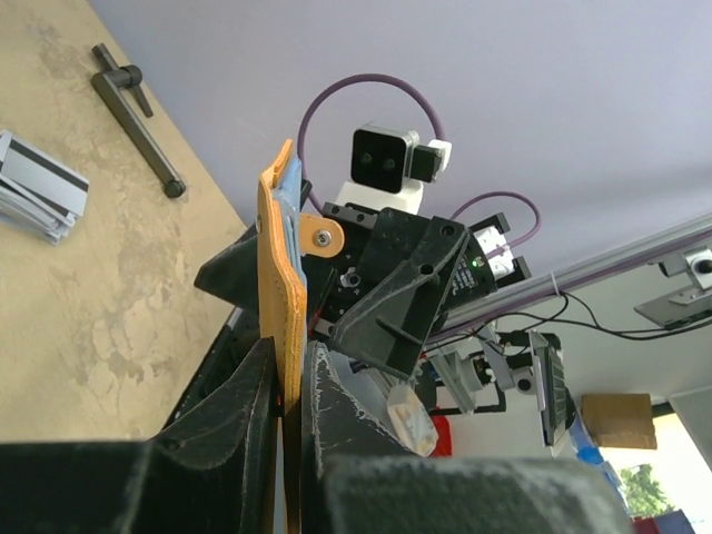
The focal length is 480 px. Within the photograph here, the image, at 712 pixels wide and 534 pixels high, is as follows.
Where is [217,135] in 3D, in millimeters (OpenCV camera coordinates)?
(-240, -227, 809)

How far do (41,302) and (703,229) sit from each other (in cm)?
88.5

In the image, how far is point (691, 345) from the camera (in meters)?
2.702

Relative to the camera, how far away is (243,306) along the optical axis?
285 millimetres

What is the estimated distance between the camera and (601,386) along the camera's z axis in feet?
9.539

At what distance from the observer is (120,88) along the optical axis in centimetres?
67.9

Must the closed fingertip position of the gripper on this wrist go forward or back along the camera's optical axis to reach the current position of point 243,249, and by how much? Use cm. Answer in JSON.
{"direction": "forward", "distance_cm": 12.6}

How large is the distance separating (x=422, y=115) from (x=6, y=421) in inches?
26.10

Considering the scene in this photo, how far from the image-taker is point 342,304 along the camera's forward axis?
31.9 cm

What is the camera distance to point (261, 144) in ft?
2.657

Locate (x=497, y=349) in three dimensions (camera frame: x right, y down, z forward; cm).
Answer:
(27.1, 16.0, 94.4)

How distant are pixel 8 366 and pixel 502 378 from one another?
82.1 centimetres

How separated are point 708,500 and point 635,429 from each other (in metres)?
0.442

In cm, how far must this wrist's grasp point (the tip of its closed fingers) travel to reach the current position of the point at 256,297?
14.7

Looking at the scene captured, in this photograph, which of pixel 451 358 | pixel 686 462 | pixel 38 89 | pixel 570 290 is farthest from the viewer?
pixel 686 462

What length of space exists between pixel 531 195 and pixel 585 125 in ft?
0.416

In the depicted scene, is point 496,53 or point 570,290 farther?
point 570,290

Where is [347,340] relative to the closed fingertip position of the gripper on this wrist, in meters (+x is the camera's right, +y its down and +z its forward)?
(0.015, 0.010, 0.086)

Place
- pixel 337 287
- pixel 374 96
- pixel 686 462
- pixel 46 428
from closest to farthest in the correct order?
1. pixel 337 287
2. pixel 46 428
3. pixel 374 96
4. pixel 686 462

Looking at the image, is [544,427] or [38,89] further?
[544,427]

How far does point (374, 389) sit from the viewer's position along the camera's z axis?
3.395 ft

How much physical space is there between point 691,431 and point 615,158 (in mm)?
2790

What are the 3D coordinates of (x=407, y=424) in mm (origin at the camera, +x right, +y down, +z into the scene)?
(107, 334, 1021)

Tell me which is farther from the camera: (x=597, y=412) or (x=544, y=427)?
(x=597, y=412)

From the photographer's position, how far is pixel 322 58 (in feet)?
2.407

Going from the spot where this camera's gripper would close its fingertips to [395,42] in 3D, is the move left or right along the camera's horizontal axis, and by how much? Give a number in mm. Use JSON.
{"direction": "right", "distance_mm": 76}

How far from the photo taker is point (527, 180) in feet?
2.586
